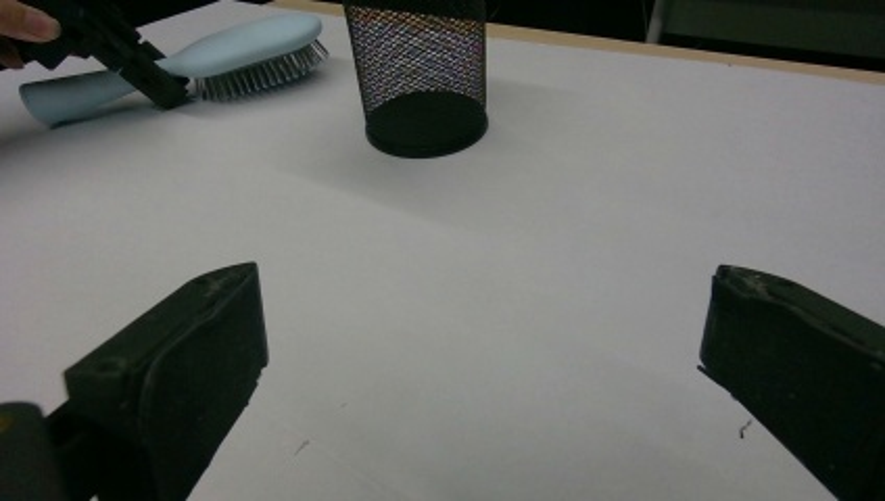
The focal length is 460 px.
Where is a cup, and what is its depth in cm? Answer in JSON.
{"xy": [416, 36], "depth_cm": 23.4}
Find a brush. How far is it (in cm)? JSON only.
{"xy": [259, 55], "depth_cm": 34.3}
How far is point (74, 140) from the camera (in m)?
0.333
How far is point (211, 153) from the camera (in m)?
0.305
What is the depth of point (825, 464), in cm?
6.8
